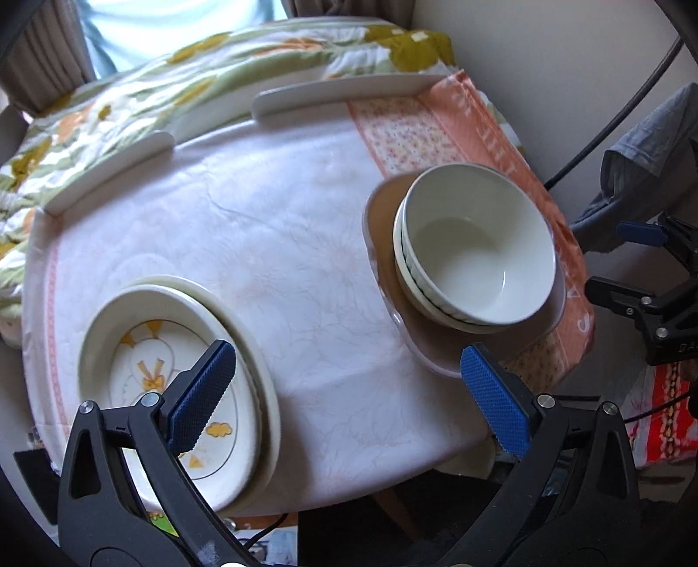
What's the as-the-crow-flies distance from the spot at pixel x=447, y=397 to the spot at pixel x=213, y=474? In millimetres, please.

222 mm.

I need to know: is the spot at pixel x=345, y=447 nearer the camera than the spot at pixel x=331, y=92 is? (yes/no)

Yes.

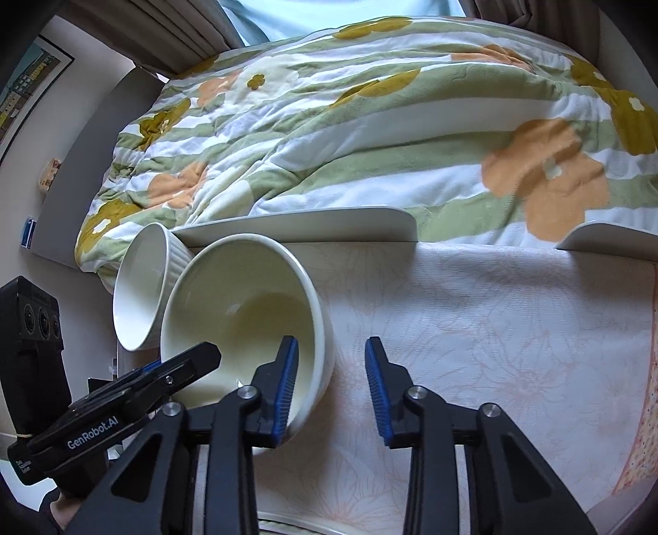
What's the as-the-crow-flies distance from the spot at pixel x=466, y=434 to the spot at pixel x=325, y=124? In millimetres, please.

522 mm.

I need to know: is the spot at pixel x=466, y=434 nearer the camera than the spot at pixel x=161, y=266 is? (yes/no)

Yes.

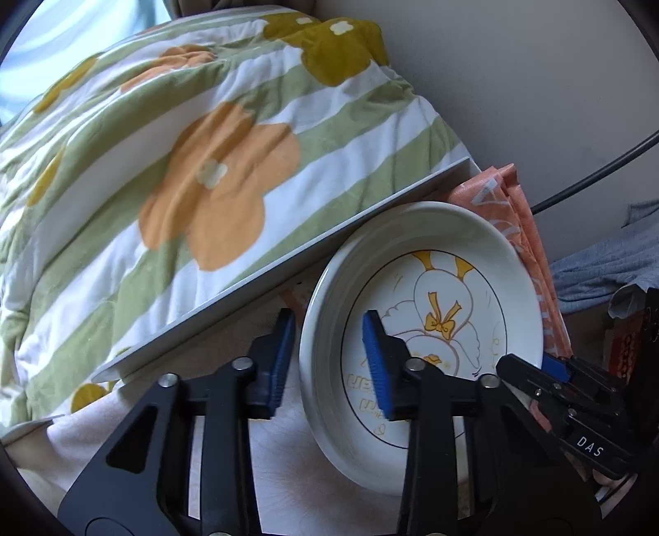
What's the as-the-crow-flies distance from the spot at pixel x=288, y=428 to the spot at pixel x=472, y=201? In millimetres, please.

203 mm.

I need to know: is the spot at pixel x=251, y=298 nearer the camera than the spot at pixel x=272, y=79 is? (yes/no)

Yes.

